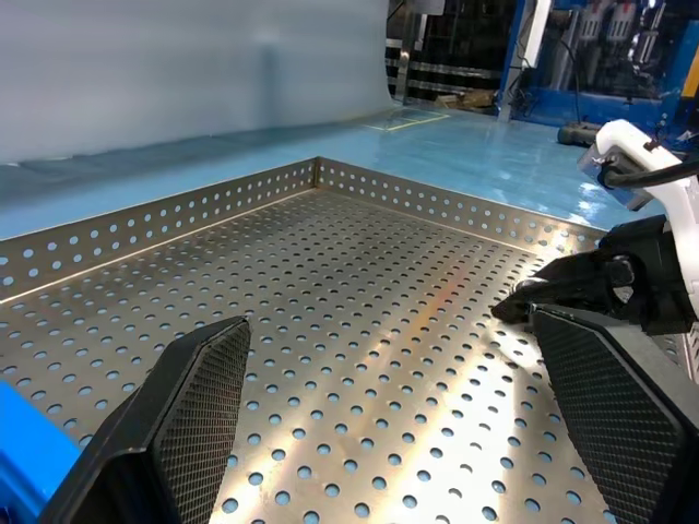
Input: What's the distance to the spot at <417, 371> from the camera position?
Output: About 25.3 centimetres.
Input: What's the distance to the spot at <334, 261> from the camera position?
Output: About 36.5 centimetres.
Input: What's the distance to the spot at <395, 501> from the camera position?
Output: About 18.1 centimetres.
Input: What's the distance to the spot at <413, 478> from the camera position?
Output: About 19.1 centimetres.
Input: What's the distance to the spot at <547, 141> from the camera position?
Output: About 102.1 centimetres.
